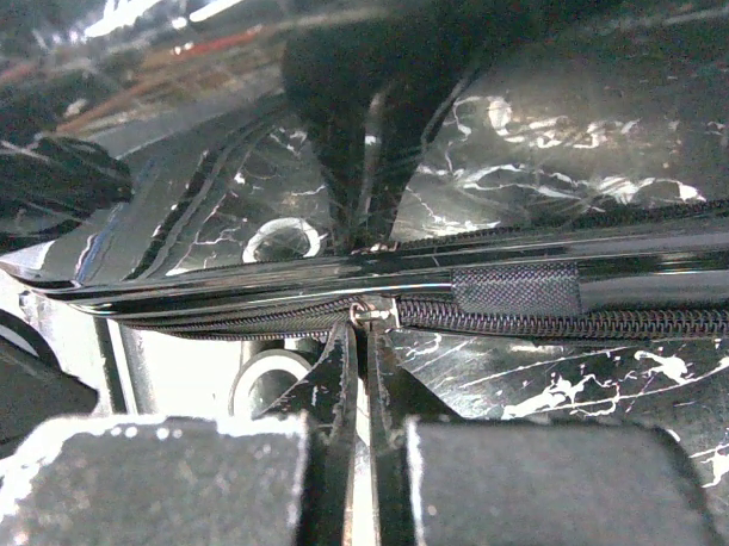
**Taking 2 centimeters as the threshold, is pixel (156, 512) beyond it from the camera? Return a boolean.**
true

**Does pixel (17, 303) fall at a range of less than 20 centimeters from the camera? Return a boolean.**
false

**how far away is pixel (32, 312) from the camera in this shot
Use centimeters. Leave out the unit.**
41.2

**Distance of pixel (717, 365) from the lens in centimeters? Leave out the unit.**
19.6

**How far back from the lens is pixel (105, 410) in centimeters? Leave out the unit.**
35.0

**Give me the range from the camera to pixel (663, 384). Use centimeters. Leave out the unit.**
20.2

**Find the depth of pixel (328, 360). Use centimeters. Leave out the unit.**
11.2

